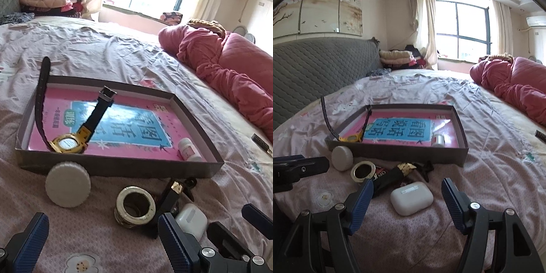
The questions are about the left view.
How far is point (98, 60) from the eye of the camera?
0.551 metres

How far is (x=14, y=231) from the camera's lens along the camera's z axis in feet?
0.421

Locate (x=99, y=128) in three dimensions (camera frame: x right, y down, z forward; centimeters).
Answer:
(-5.8, -1.3, 29.0)

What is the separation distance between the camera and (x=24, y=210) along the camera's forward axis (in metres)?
0.149

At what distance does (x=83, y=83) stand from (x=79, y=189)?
25.7 centimetres

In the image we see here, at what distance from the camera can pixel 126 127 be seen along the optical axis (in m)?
0.315

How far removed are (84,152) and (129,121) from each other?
12.1 centimetres

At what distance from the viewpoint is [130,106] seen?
38.2 cm

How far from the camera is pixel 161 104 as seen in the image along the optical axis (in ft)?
1.433

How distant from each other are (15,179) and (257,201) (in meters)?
0.417

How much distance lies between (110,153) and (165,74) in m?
0.516

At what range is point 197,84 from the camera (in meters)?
0.771

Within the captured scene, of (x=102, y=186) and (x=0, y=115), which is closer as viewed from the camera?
(x=102, y=186)

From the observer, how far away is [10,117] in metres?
0.243

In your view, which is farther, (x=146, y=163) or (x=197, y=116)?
(x=197, y=116)

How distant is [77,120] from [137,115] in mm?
121

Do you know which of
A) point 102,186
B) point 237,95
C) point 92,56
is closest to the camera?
point 102,186

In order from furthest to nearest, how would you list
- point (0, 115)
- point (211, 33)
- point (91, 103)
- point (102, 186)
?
point (211, 33) > point (91, 103) > point (0, 115) > point (102, 186)

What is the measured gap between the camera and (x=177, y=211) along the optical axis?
8.88 inches

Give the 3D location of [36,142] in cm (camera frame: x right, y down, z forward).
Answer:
(-13.3, 0.4, 22.2)

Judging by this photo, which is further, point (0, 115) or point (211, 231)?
point (0, 115)

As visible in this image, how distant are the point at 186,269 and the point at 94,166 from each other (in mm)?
164

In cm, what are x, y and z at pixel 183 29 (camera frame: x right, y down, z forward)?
(32.7, -69.9, 103.1)
